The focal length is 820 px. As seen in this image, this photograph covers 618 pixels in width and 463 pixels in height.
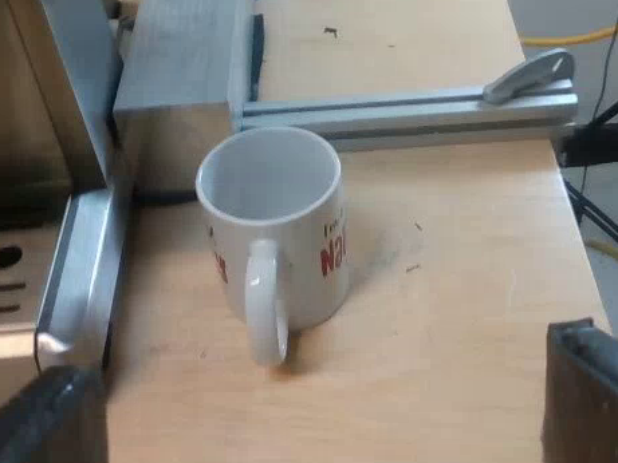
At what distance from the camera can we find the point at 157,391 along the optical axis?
1.503 ft

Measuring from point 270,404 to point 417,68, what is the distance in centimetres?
31.9

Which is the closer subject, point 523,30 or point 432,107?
point 432,107

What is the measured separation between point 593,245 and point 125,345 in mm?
1161

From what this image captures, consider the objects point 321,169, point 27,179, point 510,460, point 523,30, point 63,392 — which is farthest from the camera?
point 523,30

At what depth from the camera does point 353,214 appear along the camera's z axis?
542mm

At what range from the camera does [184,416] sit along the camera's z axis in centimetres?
44.5

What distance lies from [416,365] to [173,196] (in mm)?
213

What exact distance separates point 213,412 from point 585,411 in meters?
0.363

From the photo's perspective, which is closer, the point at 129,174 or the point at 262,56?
the point at 129,174

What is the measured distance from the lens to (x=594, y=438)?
3.87 inches

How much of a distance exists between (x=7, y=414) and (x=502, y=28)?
64.5 cm

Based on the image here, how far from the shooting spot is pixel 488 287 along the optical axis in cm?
48.8

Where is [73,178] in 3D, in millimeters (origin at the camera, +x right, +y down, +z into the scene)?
(-146, -33, 505)

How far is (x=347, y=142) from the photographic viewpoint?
1.897 feet

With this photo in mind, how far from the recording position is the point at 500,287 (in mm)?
487

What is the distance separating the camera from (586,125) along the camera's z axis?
1524mm

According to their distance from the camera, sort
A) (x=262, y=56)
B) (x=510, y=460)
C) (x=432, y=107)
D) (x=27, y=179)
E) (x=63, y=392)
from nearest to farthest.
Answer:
(x=63, y=392), (x=510, y=460), (x=27, y=179), (x=432, y=107), (x=262, y=56)

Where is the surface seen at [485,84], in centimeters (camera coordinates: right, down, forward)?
(13.5, -11.2, 62.5)

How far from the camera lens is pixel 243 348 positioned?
47.3cm

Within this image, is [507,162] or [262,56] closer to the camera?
[507,162]

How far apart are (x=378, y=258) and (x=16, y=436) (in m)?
0.432

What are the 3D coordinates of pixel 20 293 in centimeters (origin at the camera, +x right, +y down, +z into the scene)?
(-15.5, 3.4, 44.2)
